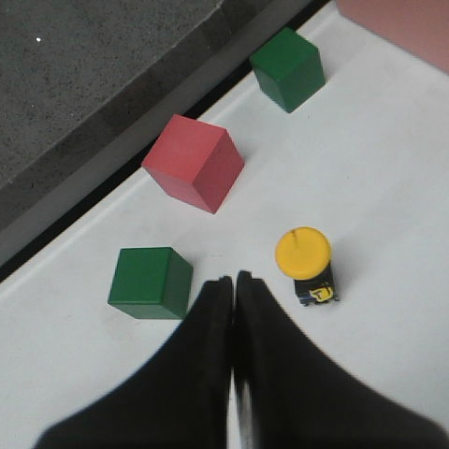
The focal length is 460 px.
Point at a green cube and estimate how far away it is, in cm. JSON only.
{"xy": [152, 278], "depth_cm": 36.5}
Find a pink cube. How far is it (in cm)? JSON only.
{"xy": [195, 163], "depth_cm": 39.3}
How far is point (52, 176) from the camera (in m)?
0.43
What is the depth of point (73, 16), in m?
0.49
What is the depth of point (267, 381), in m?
0.07
